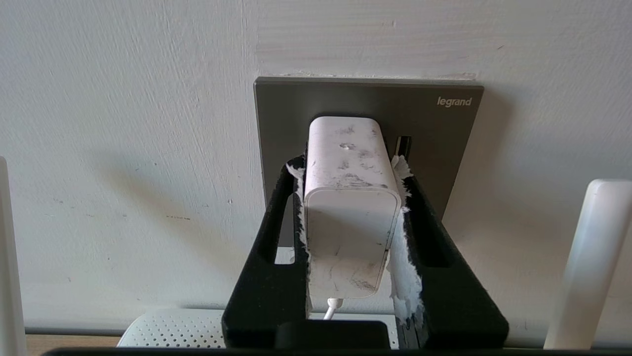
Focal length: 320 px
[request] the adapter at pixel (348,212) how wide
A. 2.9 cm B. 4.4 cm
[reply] A.
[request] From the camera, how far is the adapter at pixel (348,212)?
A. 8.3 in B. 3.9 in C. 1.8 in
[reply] B.
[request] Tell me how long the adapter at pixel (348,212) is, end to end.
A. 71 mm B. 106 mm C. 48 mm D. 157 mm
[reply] A.
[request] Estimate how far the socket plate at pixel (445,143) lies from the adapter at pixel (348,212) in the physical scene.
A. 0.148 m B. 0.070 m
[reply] B.
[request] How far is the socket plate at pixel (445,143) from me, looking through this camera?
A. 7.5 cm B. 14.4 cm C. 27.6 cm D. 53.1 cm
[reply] B.
